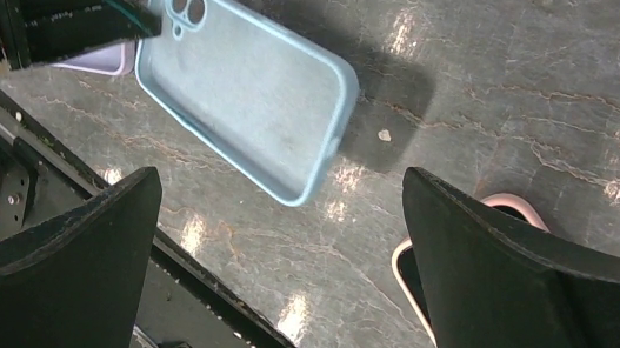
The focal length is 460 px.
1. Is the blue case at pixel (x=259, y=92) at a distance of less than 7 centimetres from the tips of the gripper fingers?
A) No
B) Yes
A
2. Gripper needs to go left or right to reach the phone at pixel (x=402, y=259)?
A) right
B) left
A
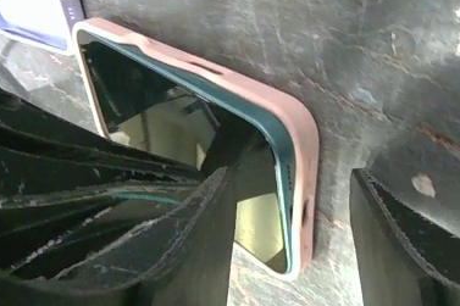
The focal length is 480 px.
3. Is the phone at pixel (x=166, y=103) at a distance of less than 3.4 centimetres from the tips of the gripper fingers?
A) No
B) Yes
A
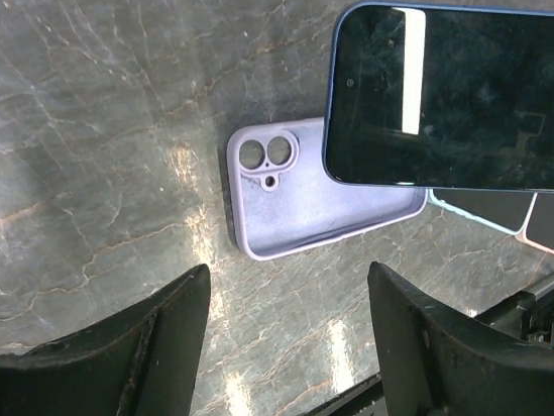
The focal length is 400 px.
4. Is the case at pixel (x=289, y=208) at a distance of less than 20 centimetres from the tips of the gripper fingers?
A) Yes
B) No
A
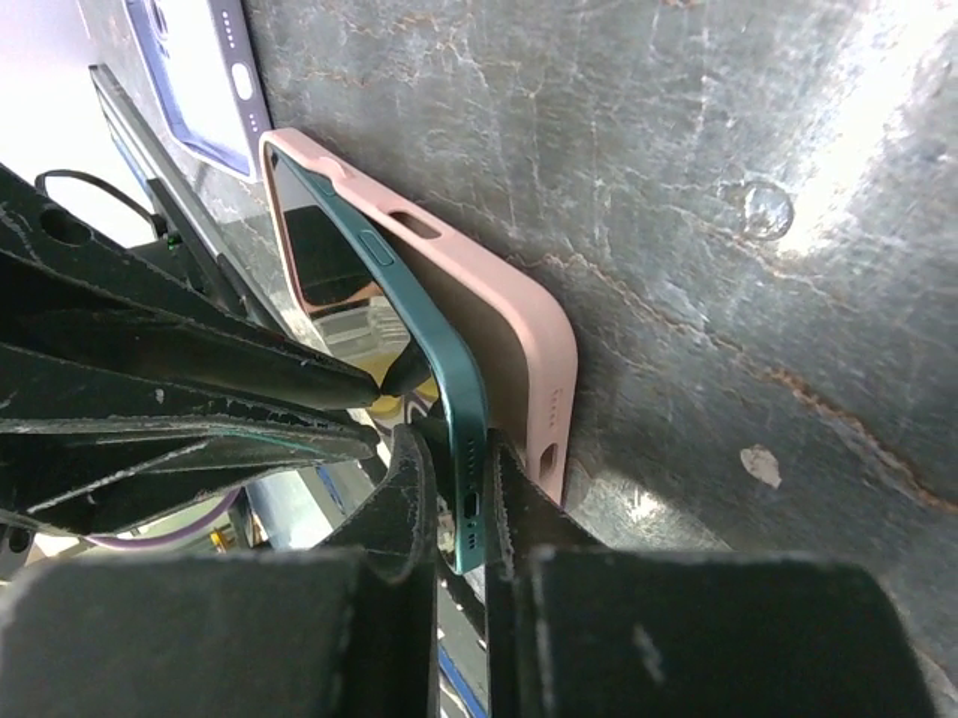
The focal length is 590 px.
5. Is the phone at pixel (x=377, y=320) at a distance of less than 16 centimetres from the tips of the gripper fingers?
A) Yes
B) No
A
